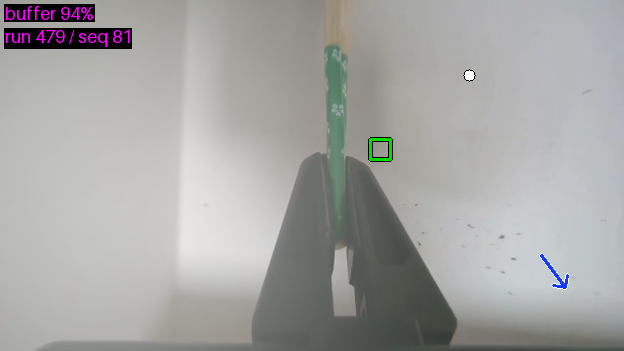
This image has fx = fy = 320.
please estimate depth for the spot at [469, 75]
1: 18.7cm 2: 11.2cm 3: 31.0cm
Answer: 1
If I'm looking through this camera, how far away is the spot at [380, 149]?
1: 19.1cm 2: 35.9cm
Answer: 1
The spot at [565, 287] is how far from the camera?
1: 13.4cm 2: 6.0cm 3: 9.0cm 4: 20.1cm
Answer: 4
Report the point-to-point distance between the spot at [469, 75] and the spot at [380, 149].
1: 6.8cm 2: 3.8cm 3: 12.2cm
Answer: 1
